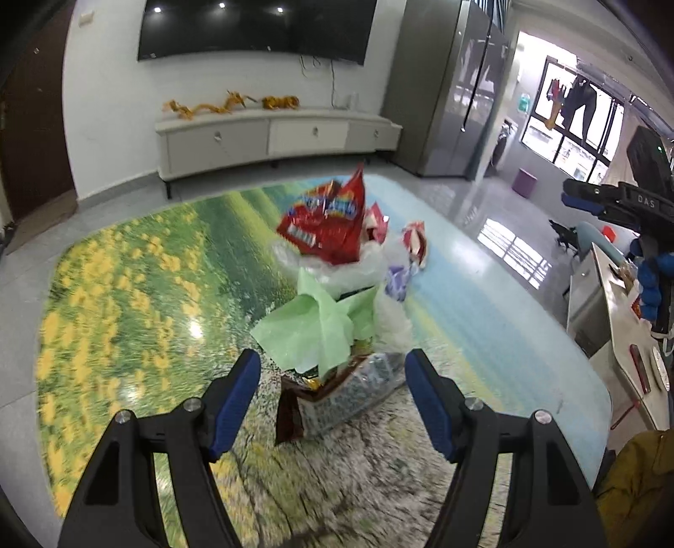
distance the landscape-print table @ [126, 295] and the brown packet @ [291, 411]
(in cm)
Estimated: 19.6 centimetres.
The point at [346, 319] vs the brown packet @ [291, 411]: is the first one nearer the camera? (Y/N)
N
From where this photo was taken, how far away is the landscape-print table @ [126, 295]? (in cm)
Estimated at 19.1 centimetres.
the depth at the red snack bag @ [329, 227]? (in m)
0.209 metres or so.
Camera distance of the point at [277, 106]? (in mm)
1319 millimetres, roughly.
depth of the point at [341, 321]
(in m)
The depth is 0.173 metres.
